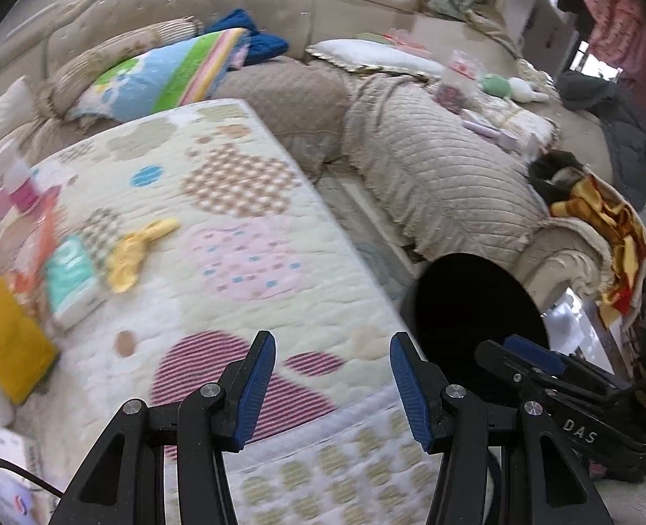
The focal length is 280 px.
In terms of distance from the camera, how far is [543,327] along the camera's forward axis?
249 millimetres

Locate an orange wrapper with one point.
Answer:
(36,258)

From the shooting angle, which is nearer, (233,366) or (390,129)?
(233,366)

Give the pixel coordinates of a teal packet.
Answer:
(70, 281)

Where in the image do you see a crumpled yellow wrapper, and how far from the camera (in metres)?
(135, 254), 0.189 metres

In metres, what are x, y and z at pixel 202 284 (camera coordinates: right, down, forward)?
(-0.095, 0.016, 0.201)

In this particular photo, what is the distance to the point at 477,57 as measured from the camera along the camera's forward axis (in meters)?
1.011

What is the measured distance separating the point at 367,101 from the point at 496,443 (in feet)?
3.713

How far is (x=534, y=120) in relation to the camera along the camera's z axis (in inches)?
29.60

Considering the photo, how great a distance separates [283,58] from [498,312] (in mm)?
1337

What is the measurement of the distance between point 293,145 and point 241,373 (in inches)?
41.91

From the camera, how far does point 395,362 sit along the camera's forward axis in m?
0.106

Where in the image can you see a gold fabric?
(604, 231)

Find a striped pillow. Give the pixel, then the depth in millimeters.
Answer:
(166, 75), 622 millimeters

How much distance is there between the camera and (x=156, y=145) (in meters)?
0.307

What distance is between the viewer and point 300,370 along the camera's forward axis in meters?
0.176

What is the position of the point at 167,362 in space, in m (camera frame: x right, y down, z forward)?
(-0.108, 0.068, 0.160)

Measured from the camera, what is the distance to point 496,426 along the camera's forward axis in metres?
0.059

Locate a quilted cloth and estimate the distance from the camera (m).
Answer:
[229,267], 0.215 m

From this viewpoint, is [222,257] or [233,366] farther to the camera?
[222,257]

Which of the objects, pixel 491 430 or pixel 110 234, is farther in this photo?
pixel 110 234

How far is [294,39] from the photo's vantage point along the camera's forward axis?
45.03 inches

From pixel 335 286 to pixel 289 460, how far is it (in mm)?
136
